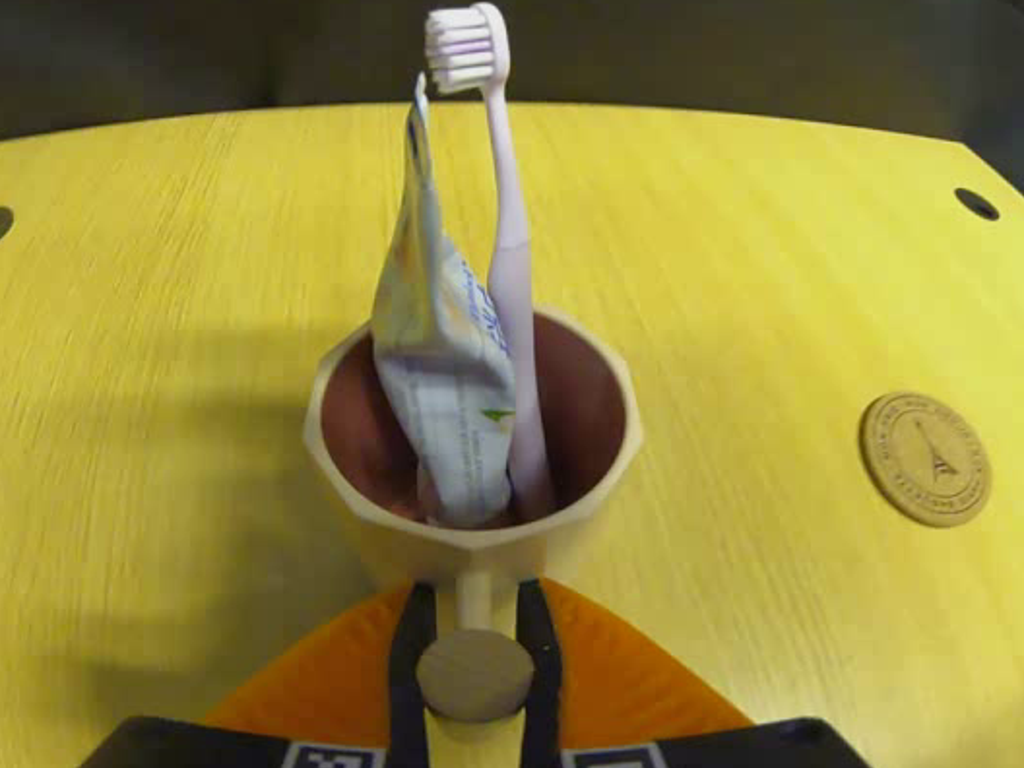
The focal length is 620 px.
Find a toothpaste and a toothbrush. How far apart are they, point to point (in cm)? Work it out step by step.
Toothpaste: pixel (437, 330), depth ≈ 12.2 cm
Toothbrush: pixel (462, 30), depth ≈ 12.3 cm
Offset across the image ≈ 7.4 cm
Depth offset = 12.3 - 12.2 = 0.1 cm
Distance = √(offset across the image² + depth offset²) = √(7.4² + 0.1²) = 7.4 cm
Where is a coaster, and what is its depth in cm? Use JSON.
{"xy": [928, 466], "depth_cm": 25.2}
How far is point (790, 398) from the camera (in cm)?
28.1
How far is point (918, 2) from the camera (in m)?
0.37
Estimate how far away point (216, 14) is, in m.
0.33
